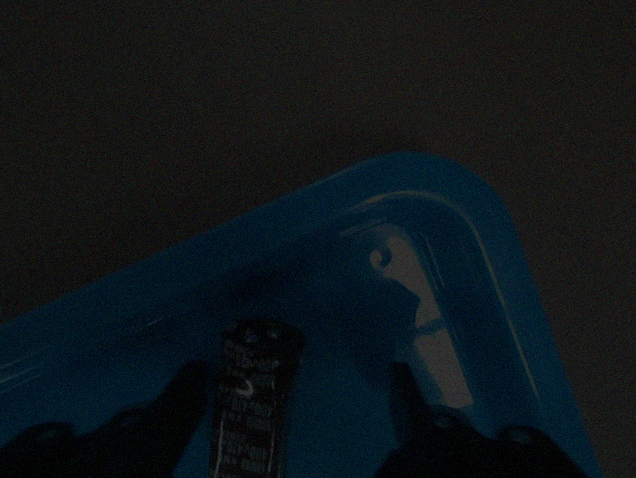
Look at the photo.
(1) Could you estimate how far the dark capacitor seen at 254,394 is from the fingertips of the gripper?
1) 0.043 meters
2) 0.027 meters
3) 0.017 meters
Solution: 1
